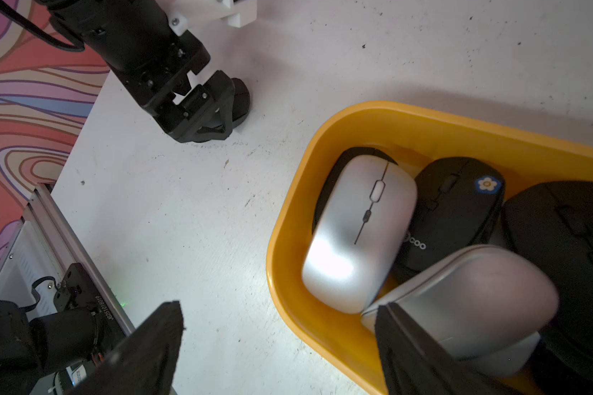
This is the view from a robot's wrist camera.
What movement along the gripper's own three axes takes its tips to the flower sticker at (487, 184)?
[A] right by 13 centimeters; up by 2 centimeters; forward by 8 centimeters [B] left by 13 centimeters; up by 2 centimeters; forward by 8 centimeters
A

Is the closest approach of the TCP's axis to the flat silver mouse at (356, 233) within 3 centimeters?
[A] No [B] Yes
A

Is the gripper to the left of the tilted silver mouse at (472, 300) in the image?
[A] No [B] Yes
B

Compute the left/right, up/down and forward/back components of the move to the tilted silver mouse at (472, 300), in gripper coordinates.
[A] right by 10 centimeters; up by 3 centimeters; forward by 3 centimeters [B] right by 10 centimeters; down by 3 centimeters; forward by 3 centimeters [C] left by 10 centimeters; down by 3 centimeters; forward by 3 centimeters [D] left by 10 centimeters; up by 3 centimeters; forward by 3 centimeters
B

